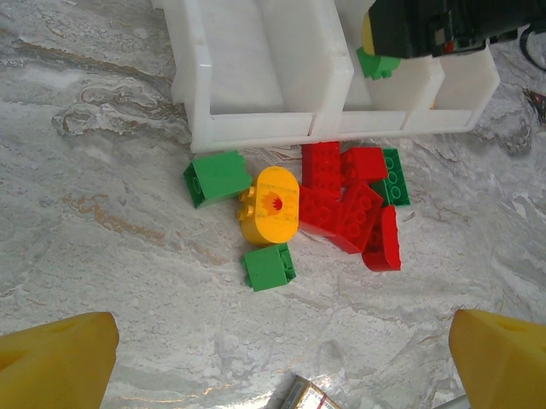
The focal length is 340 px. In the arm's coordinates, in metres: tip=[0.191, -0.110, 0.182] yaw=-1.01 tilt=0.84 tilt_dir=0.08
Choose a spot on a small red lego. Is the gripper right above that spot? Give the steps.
Small red lego: pixel (381, 253)
Where the gripper would land: (171, 311)
Error right in the image ~ 0.184 m
Error up in the image ~ 0.050 m
Image right, in the arm's axes = (cos(yaw), sin(yaw)) = (cos(-1.01), sin(-1.01)) = (0.532, -0.847)
Image up, in the arm's axes = (-sin(yaw), cos(yaw)) = (0.847, 0.532)
Move = error right * image right + error up * image up = 0.184 * (0.532, -0.847) + 0.050 * (0.847, 0.532) = (0.140, -0.129) m
Target = tip + move = (0.191, -0.110) + (0.140, -0.129) = (0.331, -0.239) m
Distance to move = sqrt(0.140**2 + (-0.129)**2) = 0.190 m
Lined up (within 0.02 m)? 0.190 >= 0.02, so no
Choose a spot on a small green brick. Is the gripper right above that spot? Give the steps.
Small green brick: pixel (391, 187)
Where the gripper would land: (171, 311)
Error right in the image ~ 0.201 m
Error up in the image ~ 0.117 m
Image right, in the arm's axes = (cos(yaw), sin(yaw)) = (cos(-1.01), sin(-1.01)) = (0.532, -0.847)
Image up, in the arm's axes = (-sin(yaw), cos(yaw)) = (0.847, 0.532)
Move = error right * image right + error up * image up = 0.201 * (0.532, -0.847) + 0.117 * (0.847, 0.532) = (0.206, -0.108) m
Target = tip + move = (0.191, -0.110) + (0.206, -0.108) = (0.397, -0.218) m
Distance to move = sqrt(0.206**2 + (-0.108)**2) = 0.233 m
Lined up (within 0.02 m)? 0.233 >= 0.02, so no
